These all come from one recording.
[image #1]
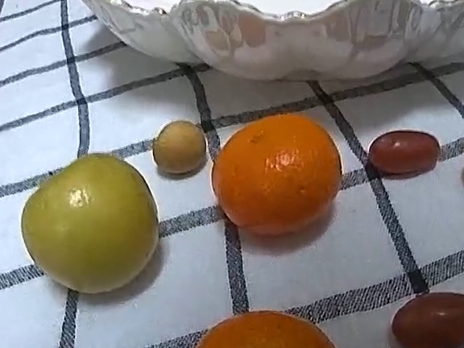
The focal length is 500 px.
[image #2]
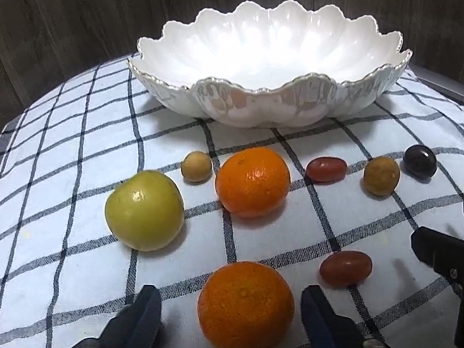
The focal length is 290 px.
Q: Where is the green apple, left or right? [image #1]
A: left
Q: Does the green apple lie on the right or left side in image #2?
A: left
